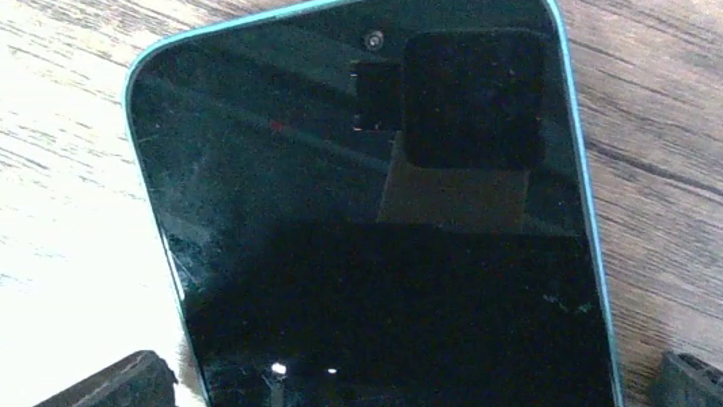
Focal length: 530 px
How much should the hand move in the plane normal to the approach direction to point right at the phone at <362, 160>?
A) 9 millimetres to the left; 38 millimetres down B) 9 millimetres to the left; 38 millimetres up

B)

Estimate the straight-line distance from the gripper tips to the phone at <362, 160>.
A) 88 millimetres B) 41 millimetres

B)

